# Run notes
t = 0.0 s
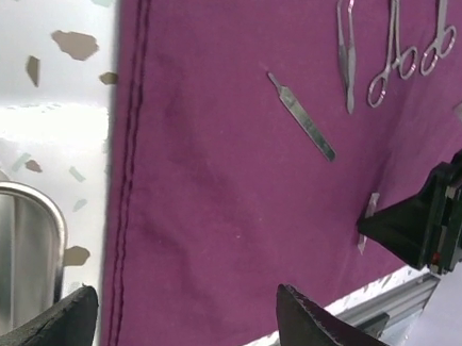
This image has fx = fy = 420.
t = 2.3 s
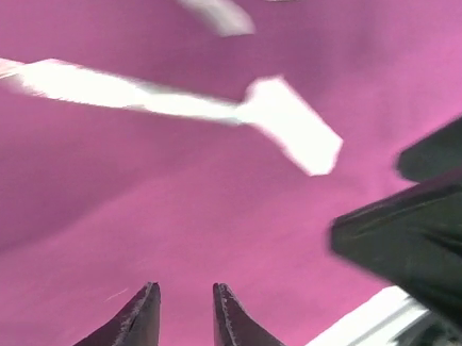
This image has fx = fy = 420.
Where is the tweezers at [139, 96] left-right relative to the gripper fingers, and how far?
Left 2.1 cm

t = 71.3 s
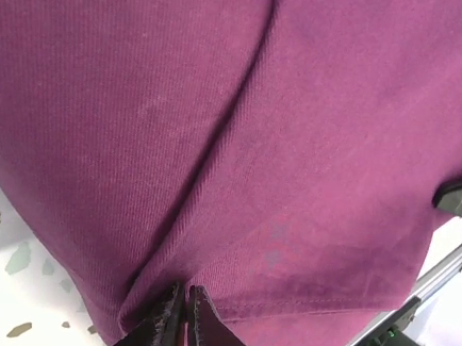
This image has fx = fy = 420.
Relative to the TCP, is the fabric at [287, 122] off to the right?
Yes

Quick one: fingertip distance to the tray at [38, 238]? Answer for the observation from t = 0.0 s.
8.2 cm

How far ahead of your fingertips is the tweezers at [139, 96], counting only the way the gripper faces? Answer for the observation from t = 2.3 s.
7.5 cm

